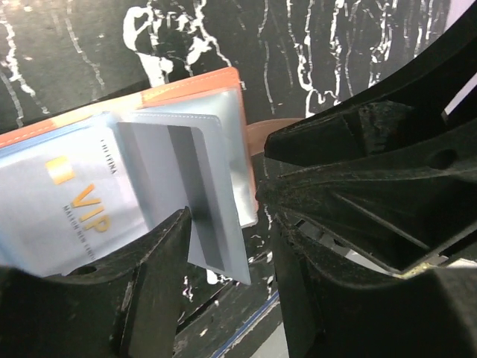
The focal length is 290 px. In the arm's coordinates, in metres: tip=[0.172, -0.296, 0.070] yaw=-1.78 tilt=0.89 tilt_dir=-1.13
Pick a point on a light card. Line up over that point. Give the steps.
Light card: pixel (68, 202)
Spot straight below the gripper: (169, 187)
Offset right in the picture ~ -0.061 m
Offset up in the picture ~ 0.015 m (as if seen from straight overhead; perspective puts the point's pixel below the landing spot)
Picture right, in the arm's axes = (cos(yaw), sin(yaw)) = (cos(-1.78), sin(-1.78)) = (-0.208, -0.978)
Picture up, in the arm's axes = (-sin(yaw), cos(yaw)) = (0.978, -0.208)
Move = offset right * picture right + offset up * picture up = -0.061 * (-0.208, -0.978) + 0.015 * (0.978, -0.208) = (0.027, 0.057) m
New position = tip + move = (0.172, -0.296) + (0.027, 0.057) = (0.199, -0.239) m
Distance to move = sqrt(0.027**2 + 0.057**2) = 0.063 m
Already lined up (within 0.02 m)? 0.063 >= 0.02, so no
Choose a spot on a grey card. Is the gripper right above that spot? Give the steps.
Grey card: pixel (190, 194)
Spot straight below the gripper: (169, 187)
Offset right in the picture ~ -0.017 m (as if seen from straight overhead; perspective puts the point's pixel right of the landing spot)
Offset up in the picture ~ 0.016 m (as if seen from straight overhead; perspective puts the point's pixel below the landing spot)
Picture right, in the arm's axes = (cos(yaw), sin(yaw)) = (cos(-1.78), sin(-1.78)) = (-0.208, -0.978)
Picture up, in the arm's axes = (-sin(yaw), cos(yaw)) = (0.978, -0.208)
Move = offset right * picture right + offset up * picture up = -0.017 * (-0.208, -0.978) + 0.016 * (0.978, -0.208) = (0.019, 0.013) m
New position = tip + move = (0.172, -0.296) + (0.019, 0.013) = (0.191, -0.283) m
Distance to move = sqrt(0.019**2 + 0.013**2) = 0.023 m
Lined up (within 0.02 m)? 0.023 >= 0.02, so no
